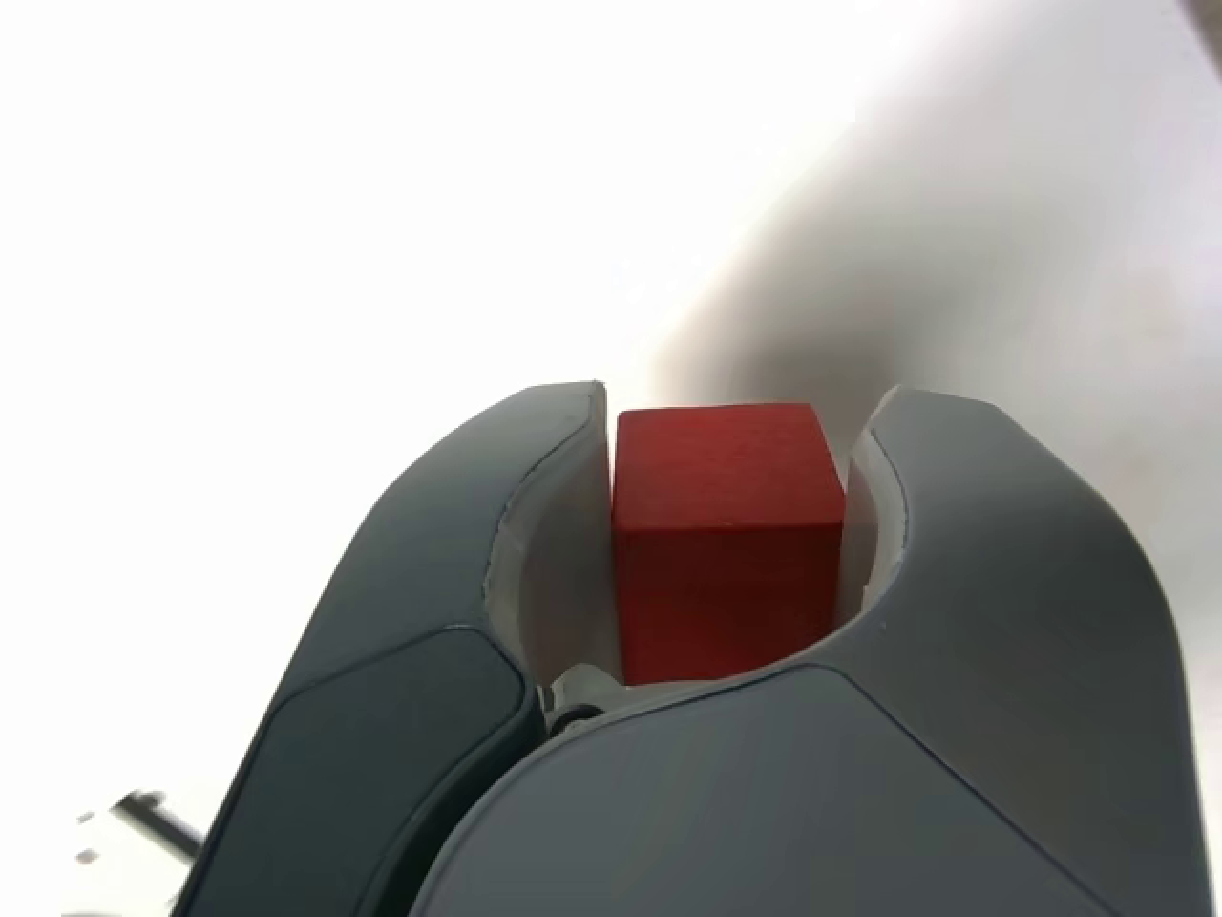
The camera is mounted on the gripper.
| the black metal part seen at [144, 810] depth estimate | 35.9 cm |
